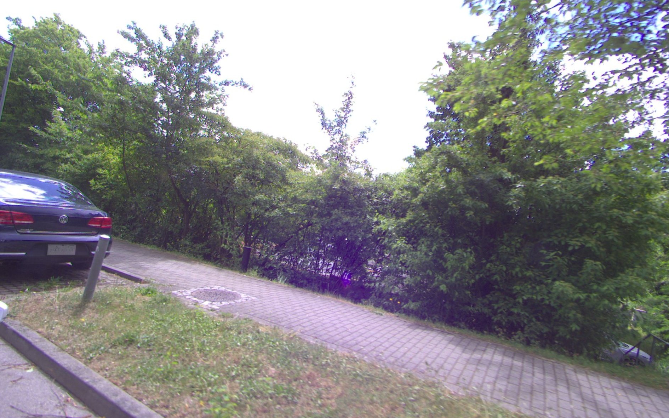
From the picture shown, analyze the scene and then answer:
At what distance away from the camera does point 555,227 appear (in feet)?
19.5

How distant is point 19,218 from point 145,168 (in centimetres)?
770

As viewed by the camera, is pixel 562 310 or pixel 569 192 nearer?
pixel 562 310

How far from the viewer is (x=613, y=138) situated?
347cm

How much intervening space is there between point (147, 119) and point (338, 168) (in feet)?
19.2

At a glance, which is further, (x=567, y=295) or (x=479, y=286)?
(x=479, y=286)

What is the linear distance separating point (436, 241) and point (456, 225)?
0.71 m

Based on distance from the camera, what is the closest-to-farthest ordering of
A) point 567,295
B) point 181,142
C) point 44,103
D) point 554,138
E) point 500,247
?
point 554,138 → point 567,295 → point 500,247 → point 181,142 → point 44,103

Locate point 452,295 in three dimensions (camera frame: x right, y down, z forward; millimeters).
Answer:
(2071, 1464, 6093)

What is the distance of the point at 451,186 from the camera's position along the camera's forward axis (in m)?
6.11

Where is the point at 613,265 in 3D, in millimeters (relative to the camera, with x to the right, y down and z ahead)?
(4963, 964, 6159)

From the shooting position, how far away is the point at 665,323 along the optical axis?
1723cm

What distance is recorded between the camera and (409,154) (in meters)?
6.66

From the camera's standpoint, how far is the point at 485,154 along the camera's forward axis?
21.2ft

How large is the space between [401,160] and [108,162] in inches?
417

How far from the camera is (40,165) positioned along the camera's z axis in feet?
49.9

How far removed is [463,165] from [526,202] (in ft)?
3.82

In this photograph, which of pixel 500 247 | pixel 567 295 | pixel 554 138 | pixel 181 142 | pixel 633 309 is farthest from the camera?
pixel 181 142

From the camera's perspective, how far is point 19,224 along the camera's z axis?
466 centimetres

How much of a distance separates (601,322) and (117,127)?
1262 centimetres

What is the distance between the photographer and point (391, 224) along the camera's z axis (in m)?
6.68

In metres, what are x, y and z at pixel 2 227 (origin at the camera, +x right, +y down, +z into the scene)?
(-4.14, 0.22, 4.36)

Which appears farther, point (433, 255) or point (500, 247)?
point (500, 247)
